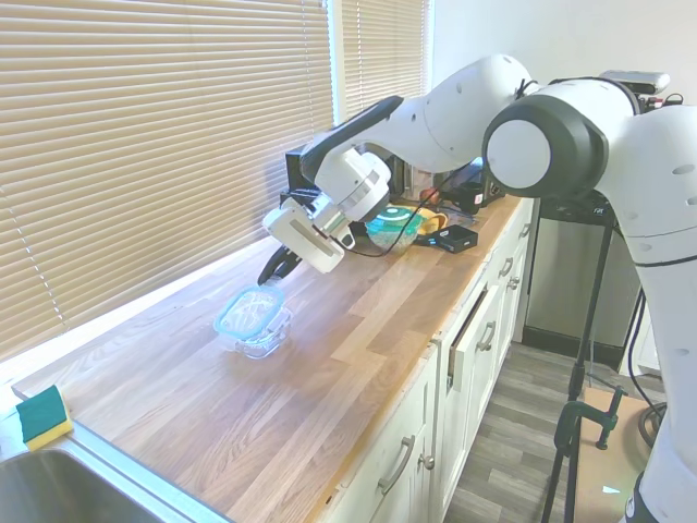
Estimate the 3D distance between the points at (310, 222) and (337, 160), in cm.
16.7
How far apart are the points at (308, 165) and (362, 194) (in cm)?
10.5
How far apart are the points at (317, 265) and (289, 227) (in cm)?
12.3
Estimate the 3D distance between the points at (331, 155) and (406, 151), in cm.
15.3
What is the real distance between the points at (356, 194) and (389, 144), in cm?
14.5
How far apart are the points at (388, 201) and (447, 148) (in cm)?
23.0
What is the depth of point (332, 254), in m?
0.931
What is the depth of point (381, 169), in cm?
82.4
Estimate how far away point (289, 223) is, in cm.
83.6
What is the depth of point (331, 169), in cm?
73.6
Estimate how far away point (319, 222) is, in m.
0.849
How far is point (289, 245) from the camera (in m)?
0.864
